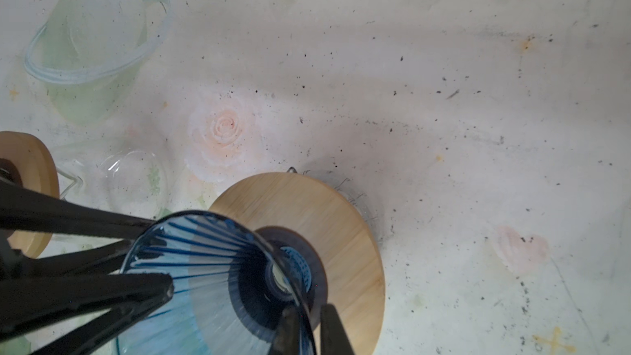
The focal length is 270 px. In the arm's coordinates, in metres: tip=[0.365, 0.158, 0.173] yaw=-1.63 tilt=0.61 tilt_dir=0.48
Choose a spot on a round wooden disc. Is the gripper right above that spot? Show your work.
Round wooden disc: pixel (348, 227)
Going straight down, the gripper lands at: (340, 269)
Gap right in the picture ≈ 0.005 m
Gap up in the picture ≈ 0.021 m
Picture right, in the arm's axes = (cos(yaw), sin(yaw)) = (cos(-1.63), sin(-1.63)) = (-0.059, -0.998)
Picture up, in the arm's axes = (-sin(yaw), cos(yaw)) = (0.998, -0.059)
Move = gap right * picture right + gap up * picture up = 0.005 * (-0.059, -0.998) + 0.021 * (0.998, -0.059) = (0.021, -0.006) m
Target = tip + move = (0.365, 0.158) + (0.021, -0.006) = (0.386, 0.152) m
Length of the move = sqrt(0.021^2 + (-0.006)^2) = 0.022 m
Lined up (within 0.02 m)? 0.022 >= 0.02, so no
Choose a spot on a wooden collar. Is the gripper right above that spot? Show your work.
Wooden collar: pixel (17, 167)
Going straight down, the gripper lands at: (340, 269)
Gap right in the picture ≈ -0.248 m
Gap up in the picture ≈ 0.055 m
Picture right, in the arm's axes = (cos(yaw), sin(yaw)) = (cos(-1.63), sin(-1.63)) = (-0.059, -0.998)
Picture up, in the arm's axes = (-sin(yaw), cos(yaw)) = (0.998, -0.059)
Move = gap right * picture right + gap up * picture up = -0.248 * (-0.059, -0.998) + 0.055 * (0.998, -0.059) = (0.070, 0.244) m
Target = tip + move = (0.365, 0.158) + (0.070, 0.244) = (0.435, 0.402) m
Length of the move = sqrt(0.070^2 + 0.244^2) = 0.254 m
Lined up (within 0.02 m)? 0.254 >= 0.02, so no
